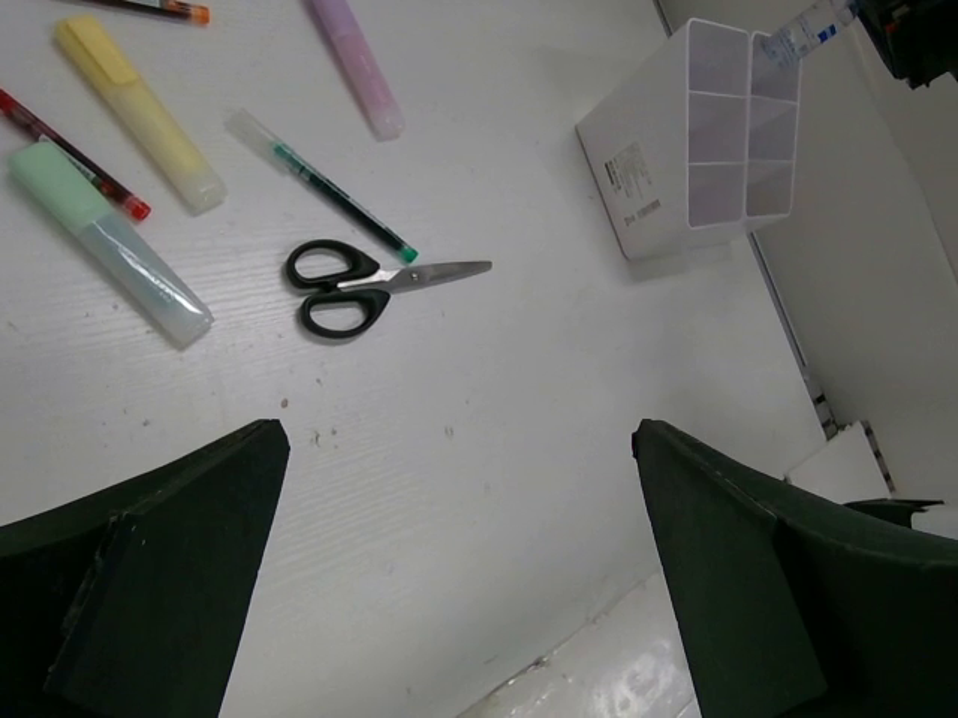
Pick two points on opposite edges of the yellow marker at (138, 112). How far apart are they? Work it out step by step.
True size ≈ 2.1 cm
Opposite edges: (126, 123), (156, 99)
Size in the image = sqrt((156 - 126)^2 + (123 - 99)^2) = 38 px
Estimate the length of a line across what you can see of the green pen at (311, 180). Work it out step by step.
True size ≈ 14.2 cm
Opposite edges: (232, 116), (411, 262)
Size in the image = sqrt((411 - 232)^2 + (262 - 116)^2) = 231 px
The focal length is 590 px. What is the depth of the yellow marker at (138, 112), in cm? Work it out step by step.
Distance = focal length * true size / size in the image = 590 * 2.1 / 38 = 32.6 cm
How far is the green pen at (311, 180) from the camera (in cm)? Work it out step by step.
Distance = focal length * true size / size in the image = 590 * 14.2 / 231 = 36.3 cm
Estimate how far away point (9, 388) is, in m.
0.267
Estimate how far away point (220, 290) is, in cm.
33.1
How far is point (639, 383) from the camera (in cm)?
50.7
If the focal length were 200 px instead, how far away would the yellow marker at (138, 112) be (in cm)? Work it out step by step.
Distance = focal length * true size / size in the image = 200 * 2.1 / 38 = 11.1 cm
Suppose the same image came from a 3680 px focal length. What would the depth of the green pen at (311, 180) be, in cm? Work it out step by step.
Distance = focal length * true size / size in the image = 3680 * 14.2 / 231 = 226.2 cm
